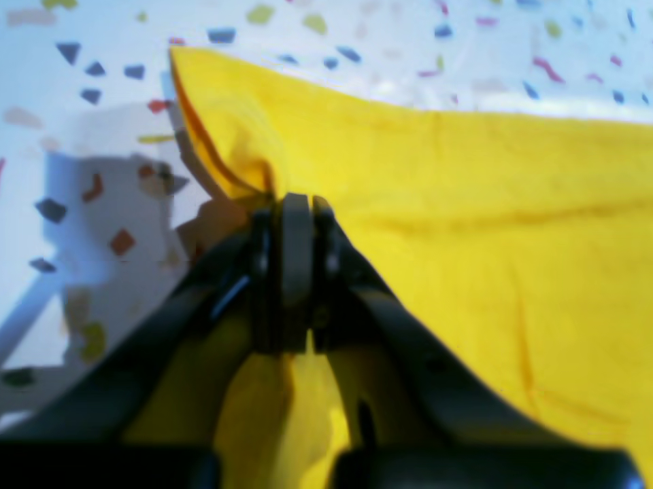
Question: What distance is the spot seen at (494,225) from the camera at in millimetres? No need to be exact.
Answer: 165 millimeters

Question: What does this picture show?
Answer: It shows a black gripper at the edge of a yellow cloth lying on a white, multicoloured speckled surface.

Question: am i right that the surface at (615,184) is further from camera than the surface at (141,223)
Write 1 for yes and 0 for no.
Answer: 1

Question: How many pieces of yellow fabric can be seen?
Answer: There appears to be one piece of yellow fabric.

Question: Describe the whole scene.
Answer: A dark gripper reaches in from the bottom of the view, with its tip at the edge of a piece of yellow cloth. The cloth is spread over a pale surface speckled with colourful chips, and a shadow falls on the surface to the left.

